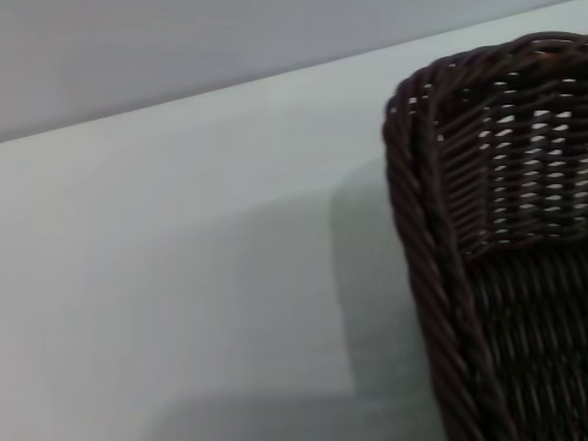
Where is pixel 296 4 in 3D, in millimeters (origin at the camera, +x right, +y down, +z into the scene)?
(1, -137, 444)

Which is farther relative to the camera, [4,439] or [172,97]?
[172,97]

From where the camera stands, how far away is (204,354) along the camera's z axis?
0.375 meters

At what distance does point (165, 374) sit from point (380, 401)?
0.113m

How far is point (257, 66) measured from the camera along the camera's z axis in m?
0.478

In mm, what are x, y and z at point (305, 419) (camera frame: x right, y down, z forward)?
(6, 100, 354)

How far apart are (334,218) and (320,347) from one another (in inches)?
3.31

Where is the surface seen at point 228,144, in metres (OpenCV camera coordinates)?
(-0.043, -0.050, 0.460)

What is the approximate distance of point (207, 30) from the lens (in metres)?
0.441

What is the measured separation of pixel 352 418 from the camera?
35.3 centimetres

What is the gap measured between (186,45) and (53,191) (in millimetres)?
125

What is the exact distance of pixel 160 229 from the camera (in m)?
0.423

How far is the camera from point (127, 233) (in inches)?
16.65

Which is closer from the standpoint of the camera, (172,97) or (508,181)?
(508,181)

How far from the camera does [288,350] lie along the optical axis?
0.375 metres

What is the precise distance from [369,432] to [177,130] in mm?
234

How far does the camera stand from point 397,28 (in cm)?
48.6

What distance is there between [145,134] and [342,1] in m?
0.155

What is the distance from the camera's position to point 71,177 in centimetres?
45.0

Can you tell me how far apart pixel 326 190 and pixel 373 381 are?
0.126 meters
